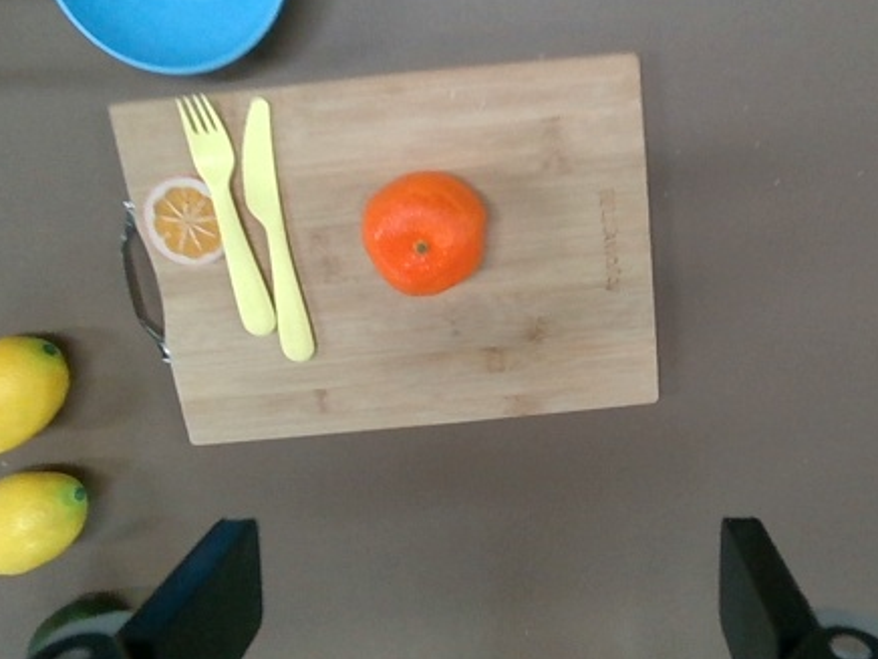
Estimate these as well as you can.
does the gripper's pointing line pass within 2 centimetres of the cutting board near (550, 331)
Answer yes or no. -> No.
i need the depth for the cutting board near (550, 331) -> 52.8 centimetres.
